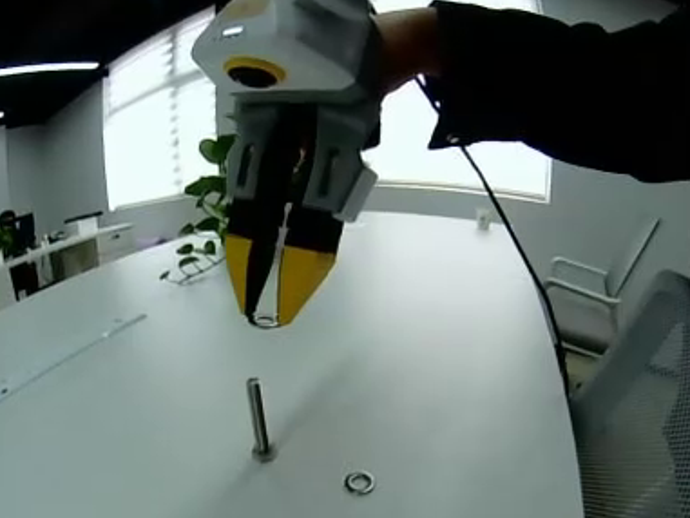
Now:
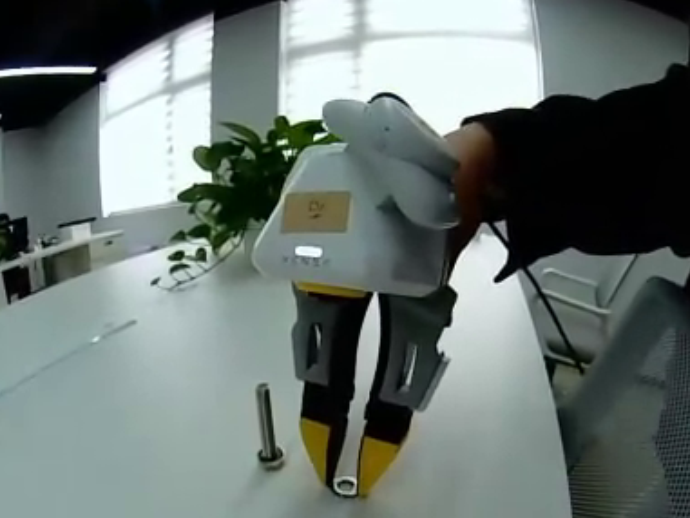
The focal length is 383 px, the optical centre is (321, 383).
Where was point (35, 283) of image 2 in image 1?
[43, 279]
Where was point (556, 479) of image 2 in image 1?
[568, 472]
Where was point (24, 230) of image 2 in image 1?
[30, 227]
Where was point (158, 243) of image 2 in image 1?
[166, 236]
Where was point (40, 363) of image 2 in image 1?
[50, 360]
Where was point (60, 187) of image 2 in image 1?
[66, 182]
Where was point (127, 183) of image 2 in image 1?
[133, 177]
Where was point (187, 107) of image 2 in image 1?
[191, 100]
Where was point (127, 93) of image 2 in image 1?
[130, 87]
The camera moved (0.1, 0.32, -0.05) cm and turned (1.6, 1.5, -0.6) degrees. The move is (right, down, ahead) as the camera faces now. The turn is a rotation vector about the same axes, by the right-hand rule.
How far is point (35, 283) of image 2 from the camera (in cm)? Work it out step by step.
Same point in image 1: (43, 279)
Lens distortion: too large to triangulate
Depth ≈ 265.0 cm
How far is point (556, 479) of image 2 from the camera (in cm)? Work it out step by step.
Same point in image 1: (568, 472)
Lens distortion: too large to triangulate
Depth ≈ 23.5 cm
